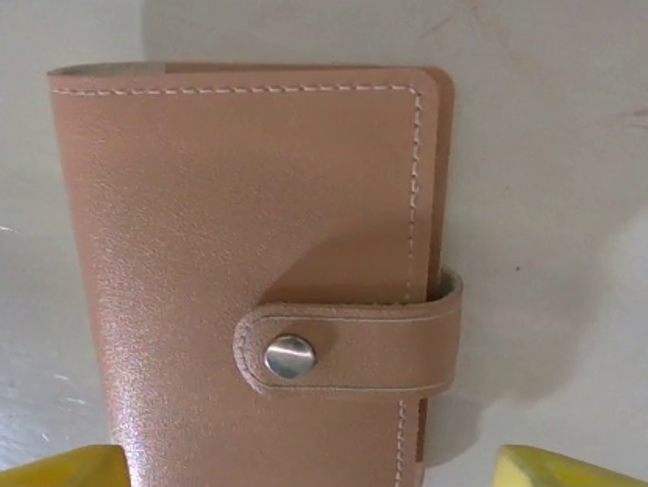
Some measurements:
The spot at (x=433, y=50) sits 0.117 meters from the camera.
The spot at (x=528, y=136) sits 0.120 meters from the camera.
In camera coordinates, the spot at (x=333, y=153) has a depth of 0.109 meters.
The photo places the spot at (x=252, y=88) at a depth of 0.106 meters.
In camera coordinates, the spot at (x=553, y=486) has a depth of 0.076 meters.
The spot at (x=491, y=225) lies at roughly 0.128 meters from the camera.
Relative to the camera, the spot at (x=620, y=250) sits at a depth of 0.125 meters.
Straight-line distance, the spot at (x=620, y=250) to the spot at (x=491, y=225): 0.026 meters.
